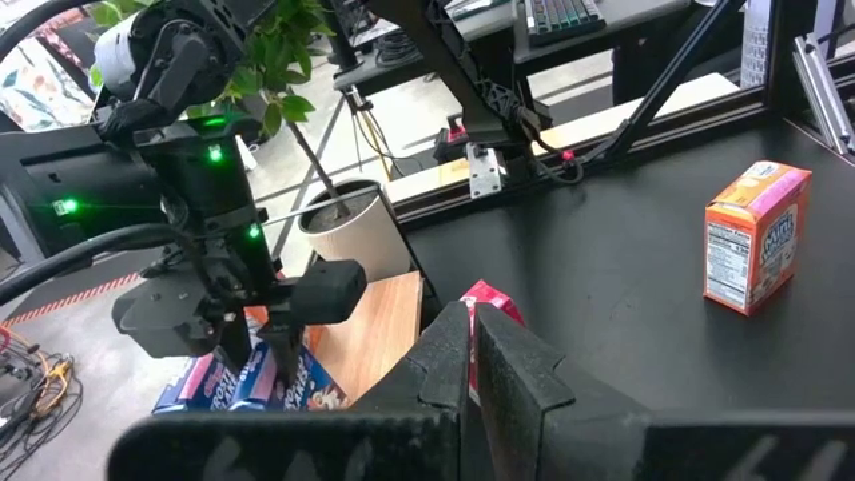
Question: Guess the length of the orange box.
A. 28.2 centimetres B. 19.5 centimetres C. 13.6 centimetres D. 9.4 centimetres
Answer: C

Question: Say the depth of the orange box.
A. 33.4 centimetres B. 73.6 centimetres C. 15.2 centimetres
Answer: A

